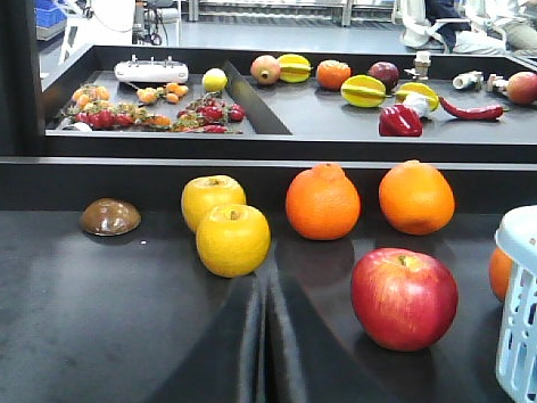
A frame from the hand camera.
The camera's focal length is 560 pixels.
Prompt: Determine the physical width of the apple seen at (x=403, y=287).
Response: Around 92 mm across.

